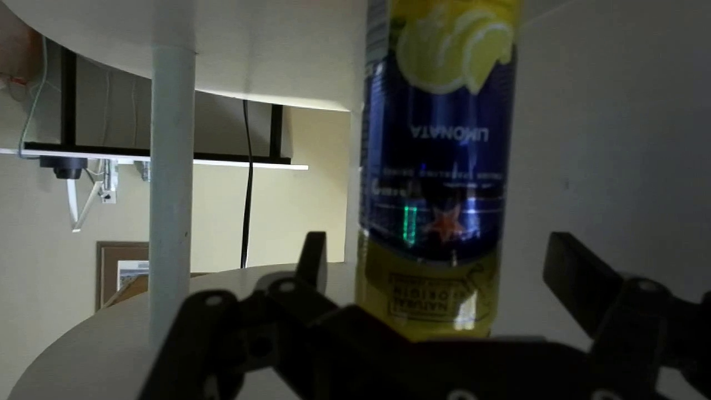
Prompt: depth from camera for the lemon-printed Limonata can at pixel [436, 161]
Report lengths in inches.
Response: 5.3 inches

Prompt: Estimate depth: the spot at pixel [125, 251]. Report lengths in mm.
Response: 2388 millimetres

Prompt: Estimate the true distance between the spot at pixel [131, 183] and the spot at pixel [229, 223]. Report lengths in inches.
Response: 23.9 inches

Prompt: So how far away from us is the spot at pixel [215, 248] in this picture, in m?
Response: 2.322 metres

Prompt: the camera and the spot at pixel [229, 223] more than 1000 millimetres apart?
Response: yes

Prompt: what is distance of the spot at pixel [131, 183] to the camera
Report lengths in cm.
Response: 234.0 centimetres

